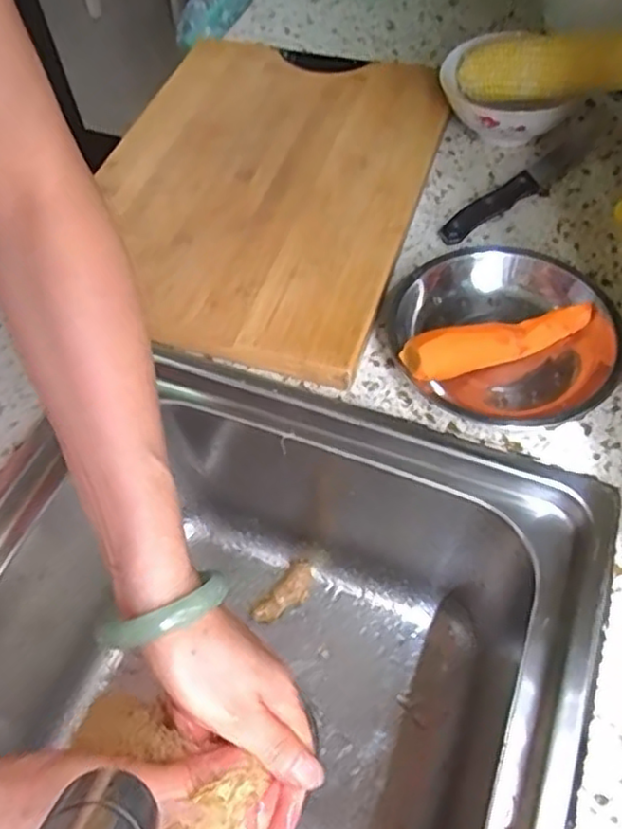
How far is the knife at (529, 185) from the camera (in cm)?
61.5
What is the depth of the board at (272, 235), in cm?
62.1
